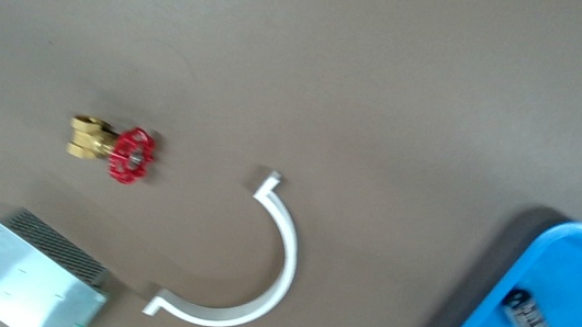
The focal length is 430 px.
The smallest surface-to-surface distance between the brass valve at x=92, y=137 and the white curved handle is 124mm.
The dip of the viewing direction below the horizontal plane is 77°.
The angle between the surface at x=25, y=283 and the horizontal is 1°.
